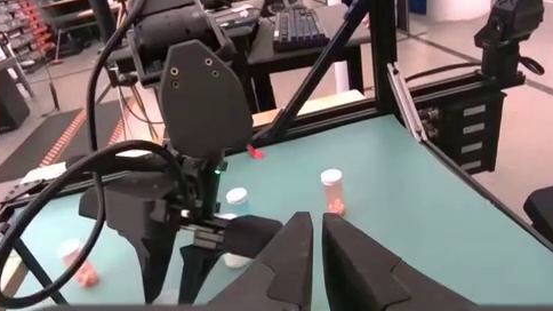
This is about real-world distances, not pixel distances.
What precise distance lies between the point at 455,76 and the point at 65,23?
511.2 cm

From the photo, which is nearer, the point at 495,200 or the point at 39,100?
the point at 495,200

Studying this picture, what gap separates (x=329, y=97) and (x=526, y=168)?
57.08 inches

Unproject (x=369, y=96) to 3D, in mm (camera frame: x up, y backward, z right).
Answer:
(127, -801, 202)

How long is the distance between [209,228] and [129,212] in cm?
6.7

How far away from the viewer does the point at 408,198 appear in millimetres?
501

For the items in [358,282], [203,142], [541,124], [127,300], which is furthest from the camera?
[541,124]

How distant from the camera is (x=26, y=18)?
4423 millimetres

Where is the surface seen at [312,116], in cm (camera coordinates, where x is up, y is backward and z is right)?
(8.0, -75.6, 7.4)

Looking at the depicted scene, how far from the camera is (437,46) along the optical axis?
3.47 meters

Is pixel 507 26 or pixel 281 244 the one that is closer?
pixel 281 244

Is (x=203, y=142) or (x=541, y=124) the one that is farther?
(x=541, y=124)

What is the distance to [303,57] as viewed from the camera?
101.2 cm

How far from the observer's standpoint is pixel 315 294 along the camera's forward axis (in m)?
0.40

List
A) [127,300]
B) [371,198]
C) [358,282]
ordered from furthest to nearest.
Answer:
[371,198]
[127,300]
[358,282]

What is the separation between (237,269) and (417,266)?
0.695 feet

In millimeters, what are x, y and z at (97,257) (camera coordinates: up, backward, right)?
(-145, -522, -253)

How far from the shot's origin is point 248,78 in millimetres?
1069

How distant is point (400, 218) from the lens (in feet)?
1.55

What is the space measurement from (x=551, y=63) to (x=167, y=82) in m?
3.32

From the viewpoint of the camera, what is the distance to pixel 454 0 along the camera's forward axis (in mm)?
3838

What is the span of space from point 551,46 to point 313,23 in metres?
2.90

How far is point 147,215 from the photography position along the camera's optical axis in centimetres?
27.3
